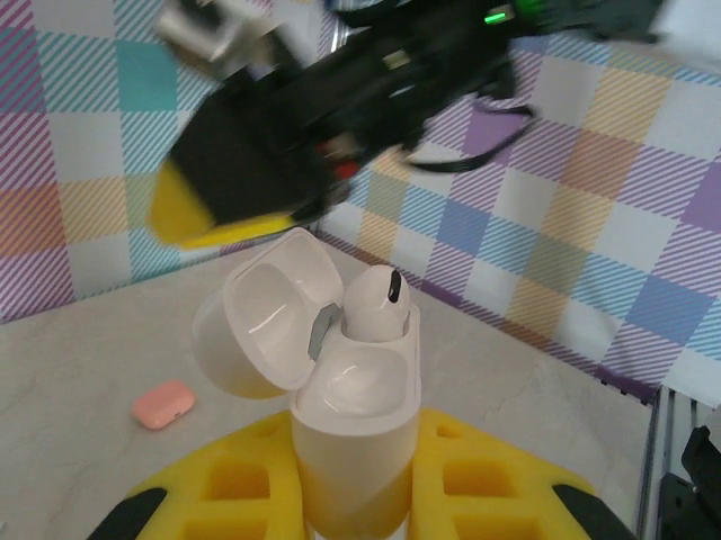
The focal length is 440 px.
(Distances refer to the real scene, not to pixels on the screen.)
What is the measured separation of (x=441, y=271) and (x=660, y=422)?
1.414 ft

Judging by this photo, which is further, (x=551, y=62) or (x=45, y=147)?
(x=551, y=62)

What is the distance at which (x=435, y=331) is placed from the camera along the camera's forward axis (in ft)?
2.370

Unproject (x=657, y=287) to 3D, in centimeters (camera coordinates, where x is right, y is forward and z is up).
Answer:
(46.5, 67.1, -2.4)

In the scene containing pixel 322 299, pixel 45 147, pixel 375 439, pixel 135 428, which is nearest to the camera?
pixel 375 439

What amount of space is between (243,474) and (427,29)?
0.203 meters

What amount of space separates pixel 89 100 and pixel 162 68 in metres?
0.114

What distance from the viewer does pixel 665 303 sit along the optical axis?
671 millimetres

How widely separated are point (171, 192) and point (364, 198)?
2.555 ft

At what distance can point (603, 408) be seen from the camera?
0.626 meters

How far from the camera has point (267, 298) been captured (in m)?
0.082

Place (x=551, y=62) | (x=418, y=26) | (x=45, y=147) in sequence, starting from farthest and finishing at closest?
(x=551, y=62)
(x=45, y=147)
(x=418, y=26)

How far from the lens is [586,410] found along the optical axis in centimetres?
61.6

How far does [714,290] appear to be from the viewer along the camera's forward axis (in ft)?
2.067

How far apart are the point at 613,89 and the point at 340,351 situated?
2.378ft

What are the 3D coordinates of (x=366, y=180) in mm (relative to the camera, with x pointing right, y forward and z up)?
(26, 933, 192)

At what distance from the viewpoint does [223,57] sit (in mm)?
218

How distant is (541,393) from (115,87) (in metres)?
0.718

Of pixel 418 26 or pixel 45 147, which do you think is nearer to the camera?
pixel 418 26

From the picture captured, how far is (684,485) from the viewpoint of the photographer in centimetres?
51.3

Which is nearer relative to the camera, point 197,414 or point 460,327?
point 197,414

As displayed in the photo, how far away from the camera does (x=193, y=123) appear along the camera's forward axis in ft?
0.602

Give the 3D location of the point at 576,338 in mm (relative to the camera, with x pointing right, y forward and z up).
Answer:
(386, 764, -116)
